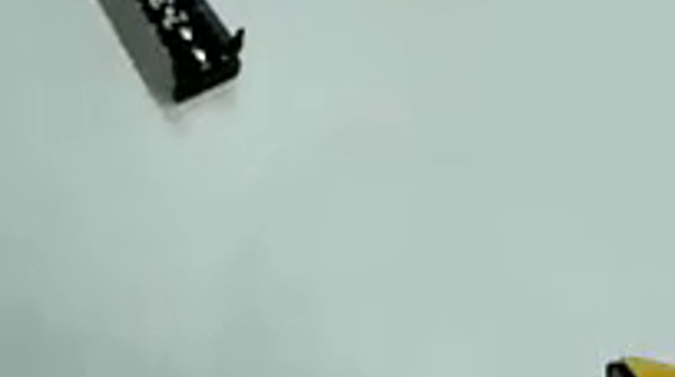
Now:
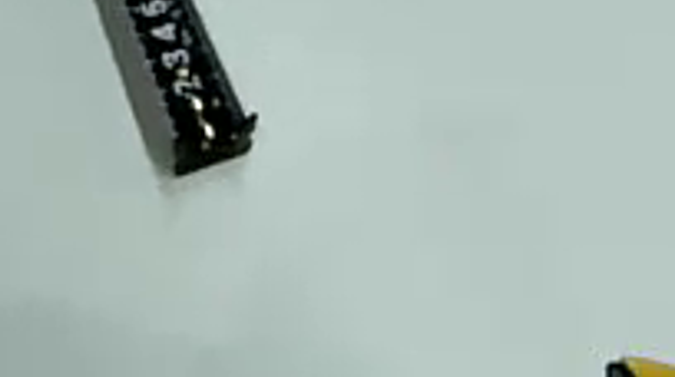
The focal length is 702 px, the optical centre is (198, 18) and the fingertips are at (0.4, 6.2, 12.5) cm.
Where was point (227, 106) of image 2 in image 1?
[214, 32]
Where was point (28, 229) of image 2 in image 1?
[40, 168]
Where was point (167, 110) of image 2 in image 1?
[160, 43]
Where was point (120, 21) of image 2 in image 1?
out of view
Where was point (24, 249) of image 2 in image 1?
[38, 186]
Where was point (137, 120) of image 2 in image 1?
[131, 57]
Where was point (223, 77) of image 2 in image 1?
[207, 9]
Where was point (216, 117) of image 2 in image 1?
[206, 43]
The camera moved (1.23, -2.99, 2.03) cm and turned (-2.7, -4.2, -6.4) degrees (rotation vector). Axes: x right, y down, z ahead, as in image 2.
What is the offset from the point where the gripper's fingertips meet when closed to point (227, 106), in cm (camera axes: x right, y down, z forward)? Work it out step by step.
Same point in image 1: (214, 32)
Lens distortion: small
Without the rotation = (214, 32) rotated by (2.7, 4.2, 6.4) degrees = (266, 4)
Disparity in y = 4 - 106 = -102 px
Pixels from centre = 4 - 18 = -14 px
Depth = (focal length * move down - pixels from centre * move ahead) / disparity = (702 * (-2.99) - (-14) * 2.03) / (-102) = (-2098.98 - (-28.42)) / (-102) = -2070.56 / (-102) = 20.3 cm
Right of the camera = (x - centre x) * depth / focal length = (227 - 198) * 20.3 / 702 = 0.8 cm
Down from the camera = (y - centre y) * depth / focal length = (106 - 18) * 20.3 / 702 = 2.5 cm
From the fingertips = (right, down, depth) - fingertips = (0.8, 2.5, 20.3) - (0.4, 6.2, 12.5) = (0.4, -3.7, 7.8) cm
Between the fingers? no
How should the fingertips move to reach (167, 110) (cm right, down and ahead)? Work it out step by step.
Same point in image 1: (160, 43)
Lens distortion: small
Without the rotation = (160, 43) rotated by (2.7, 4.2, 6.4) degrees = (211, 8)
Disparity in y = 8 - 110 = -102 px
Pixels from centre = 8 - 18 = -10 px
Depth = (focal length * move down - pixels from centre * move ahead) / disparity = (702 * (-2.99) - (-10) * 2.03) / (-102) = (-2098.98 - (-20.3)) / (-102) = -2078.68 / (-102) = 20.4 cm
Right of the camera = (x - centre x) * depth / focal length = (167 - 198) * 20.4 / 702 = -0.9 cm
Down from the camera = (y - centre y) * depth / focal length = (110 - 18) * 20.4 / 702 = 2.7 cm
From the fingertips = (right, down, depth) - fingertips = (-0.9, 2.7, 20.4) - (0.4, 6.2, 12.5) = (-1.3, -3.5, 7.9) cm
Between the fingers? no
